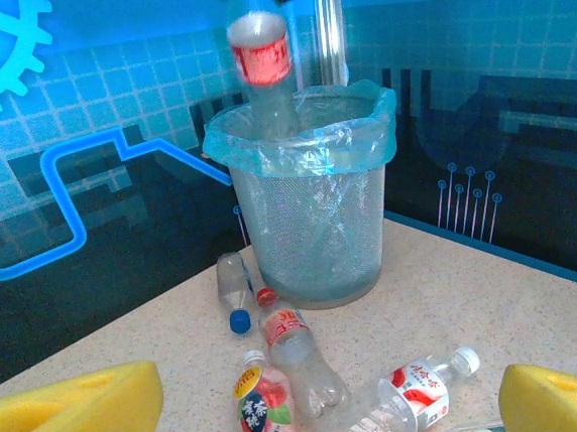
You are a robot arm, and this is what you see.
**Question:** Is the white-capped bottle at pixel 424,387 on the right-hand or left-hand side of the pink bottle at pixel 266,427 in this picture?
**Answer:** right

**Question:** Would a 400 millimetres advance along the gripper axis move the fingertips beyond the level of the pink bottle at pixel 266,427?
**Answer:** yes

